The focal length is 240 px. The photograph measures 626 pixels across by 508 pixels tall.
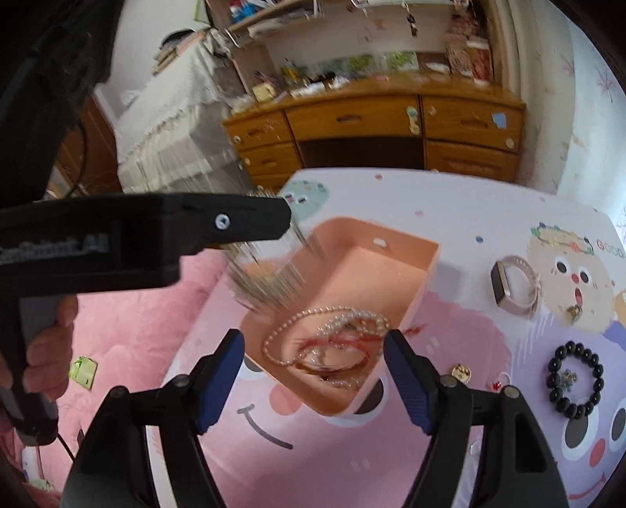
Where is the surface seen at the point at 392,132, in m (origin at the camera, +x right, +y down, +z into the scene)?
(0.259, -0.451, 0.667)

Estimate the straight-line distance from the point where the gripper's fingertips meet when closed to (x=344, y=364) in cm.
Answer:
9.7

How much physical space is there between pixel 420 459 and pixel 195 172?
1.366 meters

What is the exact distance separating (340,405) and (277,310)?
0.370 feet

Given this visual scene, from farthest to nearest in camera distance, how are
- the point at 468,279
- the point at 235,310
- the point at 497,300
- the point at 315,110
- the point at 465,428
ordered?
the point at 315,110 → the point at 235,310 → the point at 468,279 → the point at 497,300 → the point at 465,428

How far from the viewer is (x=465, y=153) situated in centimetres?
59.5

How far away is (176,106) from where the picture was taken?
892 millimetres

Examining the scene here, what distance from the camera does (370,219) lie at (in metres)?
0.314

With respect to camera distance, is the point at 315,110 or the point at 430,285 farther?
the point at 315,110

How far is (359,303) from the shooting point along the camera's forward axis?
0.792 ft

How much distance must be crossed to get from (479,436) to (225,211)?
0.778ft

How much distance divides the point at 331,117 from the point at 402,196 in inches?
22.64

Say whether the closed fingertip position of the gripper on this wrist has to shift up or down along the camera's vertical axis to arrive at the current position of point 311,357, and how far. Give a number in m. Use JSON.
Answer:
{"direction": "down", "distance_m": 0.049}

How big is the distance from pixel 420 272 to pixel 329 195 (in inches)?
8.02

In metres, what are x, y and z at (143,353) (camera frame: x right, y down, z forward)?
(-0.425, 0.210, 0.459)

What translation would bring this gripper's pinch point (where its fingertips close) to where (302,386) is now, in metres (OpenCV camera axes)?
(-0.011, 0.071, 0.071)

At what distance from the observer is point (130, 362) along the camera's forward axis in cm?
45.3

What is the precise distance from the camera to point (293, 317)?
0.251 m

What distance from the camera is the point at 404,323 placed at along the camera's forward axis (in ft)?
0.581

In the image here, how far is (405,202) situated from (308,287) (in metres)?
0.186

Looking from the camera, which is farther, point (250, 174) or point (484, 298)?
point (250, 174)

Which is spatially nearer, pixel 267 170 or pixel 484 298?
pixel 484 298

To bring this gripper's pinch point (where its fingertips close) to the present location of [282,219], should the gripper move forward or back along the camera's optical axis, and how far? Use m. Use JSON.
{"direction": "back", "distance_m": 0.026}

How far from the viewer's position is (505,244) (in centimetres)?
22.5

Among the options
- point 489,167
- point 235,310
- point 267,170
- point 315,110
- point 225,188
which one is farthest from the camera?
point 225,188

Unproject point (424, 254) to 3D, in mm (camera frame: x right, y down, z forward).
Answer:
(109, -14, 219)

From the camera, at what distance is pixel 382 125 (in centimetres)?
66.1
